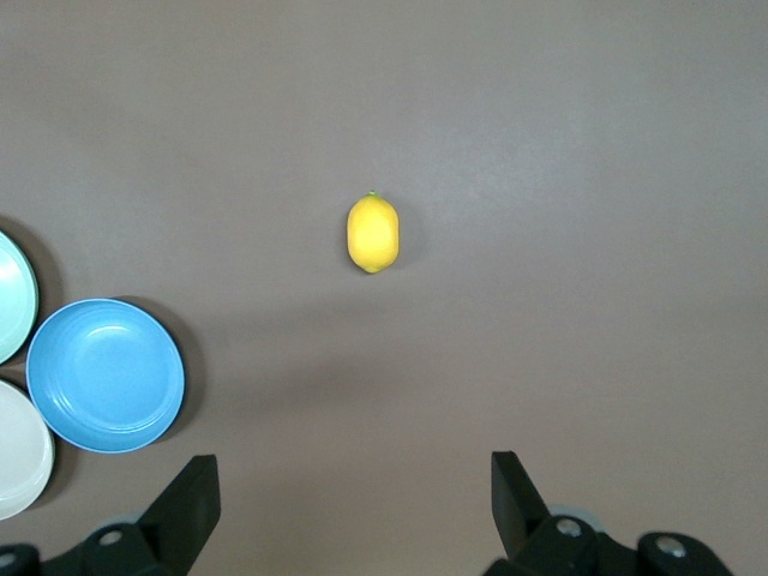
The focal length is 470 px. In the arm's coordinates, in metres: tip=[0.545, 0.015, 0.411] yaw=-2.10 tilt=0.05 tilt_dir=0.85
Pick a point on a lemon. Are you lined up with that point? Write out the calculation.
Lemon: at (372, 222)
Spot straight below the gripper: (390, 302)
Error right in the picture: about -0.018 m
Error up in the picture: about 0.096 m
Picture right, in the arm's axes = (cos(yaw), sin(yaw)) = (cos(-2.10), sin(-2.10)) = (-0.505, -0.863)
Picture up, in the arm's axes = (-sin(yaw), cos(yaw)) = (0.863, -0.505)
Move = error right * picture right + error up * picture up = -0.018 * (-0.505, -0.863) + 0.096 * (0.863, -0.505) = (0.092, -0.033) m
Goal = tip + move = (0.545, 0.015) + (0.092, -0.033) = (0.637, -0.018) m
Length of the move = sqrt(0.092^2 + (-0.033)^2) = 0.098 m
Lined up (within 0.02 m)? 0.098 >= 0.02, so no
